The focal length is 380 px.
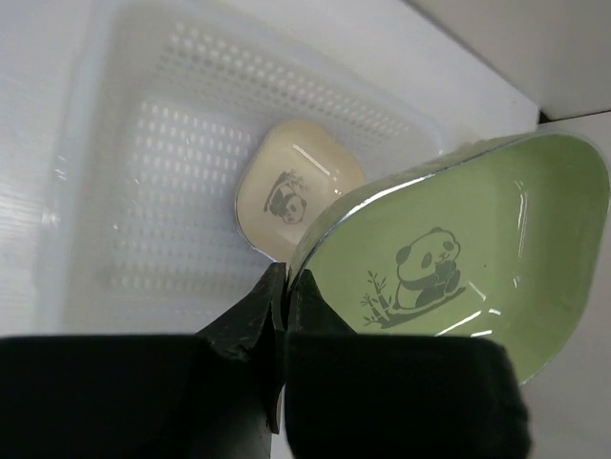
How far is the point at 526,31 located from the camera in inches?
20.12

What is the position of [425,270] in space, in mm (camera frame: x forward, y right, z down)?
(193, 62, 19)

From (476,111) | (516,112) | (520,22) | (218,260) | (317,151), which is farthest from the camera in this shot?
(516,112)

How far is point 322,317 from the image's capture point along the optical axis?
9.1 centimetres

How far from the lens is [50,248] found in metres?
0.30

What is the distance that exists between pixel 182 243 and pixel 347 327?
30.0 centimetres

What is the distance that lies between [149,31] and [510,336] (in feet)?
1.02

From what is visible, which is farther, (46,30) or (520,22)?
(520,22)

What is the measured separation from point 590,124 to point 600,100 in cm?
5.6

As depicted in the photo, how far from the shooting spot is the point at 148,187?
33.8cm

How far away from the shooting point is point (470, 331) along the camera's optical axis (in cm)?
21.5

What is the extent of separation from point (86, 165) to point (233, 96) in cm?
14.3

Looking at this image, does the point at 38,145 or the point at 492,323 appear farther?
the point at 38,145

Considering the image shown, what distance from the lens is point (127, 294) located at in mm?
334

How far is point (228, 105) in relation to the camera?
1.194ft

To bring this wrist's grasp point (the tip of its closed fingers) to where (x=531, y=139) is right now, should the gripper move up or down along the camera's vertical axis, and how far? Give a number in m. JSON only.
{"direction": "up", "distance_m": 0.057}

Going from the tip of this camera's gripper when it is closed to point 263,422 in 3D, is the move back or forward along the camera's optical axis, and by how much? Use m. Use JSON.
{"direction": "back", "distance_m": 0.079}

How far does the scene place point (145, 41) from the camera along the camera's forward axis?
0.902ft

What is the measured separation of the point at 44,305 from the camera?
30.1cm

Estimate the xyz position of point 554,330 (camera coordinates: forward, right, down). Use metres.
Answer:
(0.201, 0.134, 0.053)

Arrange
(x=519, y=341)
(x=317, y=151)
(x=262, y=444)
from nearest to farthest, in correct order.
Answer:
(x=262, y=444), (x=519, y=341), (x=317, y=151)

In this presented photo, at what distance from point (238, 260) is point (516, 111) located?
584mm

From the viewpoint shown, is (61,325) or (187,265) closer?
(61,325)

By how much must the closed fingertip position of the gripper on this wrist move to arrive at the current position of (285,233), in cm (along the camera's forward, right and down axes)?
(25.8, -1.5, -1.6)

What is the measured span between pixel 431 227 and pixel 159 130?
0.27 meters

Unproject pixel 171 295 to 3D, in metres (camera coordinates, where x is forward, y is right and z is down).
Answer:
(0.355, -0.127, 0.060)

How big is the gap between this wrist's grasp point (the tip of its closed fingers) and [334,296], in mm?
36
